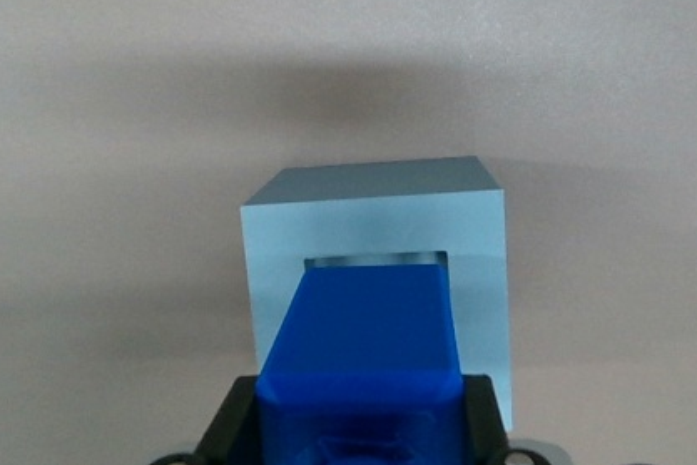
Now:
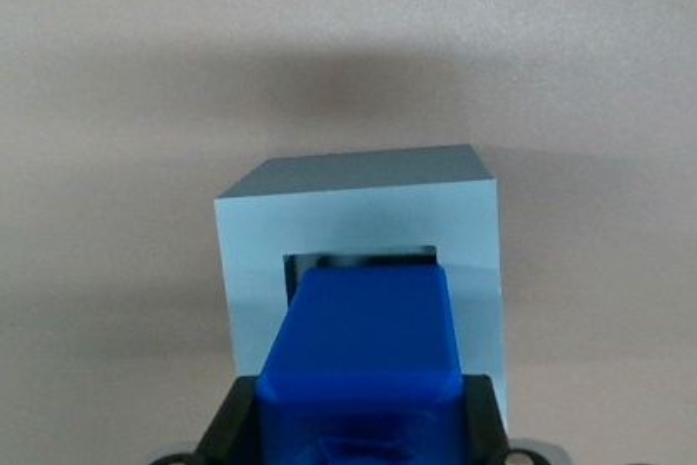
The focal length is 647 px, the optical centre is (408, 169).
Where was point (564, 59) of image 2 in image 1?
[565, 76]
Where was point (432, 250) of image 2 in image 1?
[443, 255]
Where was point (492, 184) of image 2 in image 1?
[499, 194]
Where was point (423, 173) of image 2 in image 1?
[434, 183]
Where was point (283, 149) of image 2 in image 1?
[298, 159]
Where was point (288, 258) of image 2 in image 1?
[308, 262]
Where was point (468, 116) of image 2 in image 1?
[474, 129]
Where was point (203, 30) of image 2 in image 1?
[223, 46]
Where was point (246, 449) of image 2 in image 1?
on the gripper
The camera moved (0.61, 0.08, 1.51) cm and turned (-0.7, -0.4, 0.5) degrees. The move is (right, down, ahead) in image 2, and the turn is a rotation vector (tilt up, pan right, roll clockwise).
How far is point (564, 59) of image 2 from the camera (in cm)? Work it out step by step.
In image 1: (565, 76)
Lens distortion: small
With the camera's turn undone = (565, 76) rotated by (0.7, 0.4, -0.5) degrees = (569, 66)
Shift in y = 66 - 59 = 7 px, too small to triangulate
Estimated depth ≈ 27.6 cm
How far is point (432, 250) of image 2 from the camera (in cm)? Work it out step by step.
In image 1: (443, 255)
Lens distortion: small
With the camera's turn undone = (443, 255) rotated by (0.7, 0.4, -0.5) degrees = (448, 247)
Shift in x = 448 - 432 = 16 px
Pixels from centre = 448 - 408 = 40 px
Depth = (focal length · move right - pixels from centre · move ahead) / shift = (647 · 0.61 - 40 · 1.51) / 16 = (394.67 - 60.4) / 16 = 334.27 / 16 = 20.9 cm
